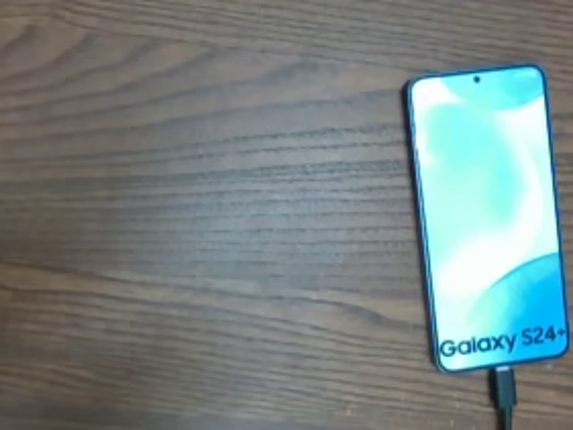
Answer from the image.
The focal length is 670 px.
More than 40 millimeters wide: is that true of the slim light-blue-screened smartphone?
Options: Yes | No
Yes
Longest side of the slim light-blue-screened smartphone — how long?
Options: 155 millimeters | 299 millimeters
155 millimeters
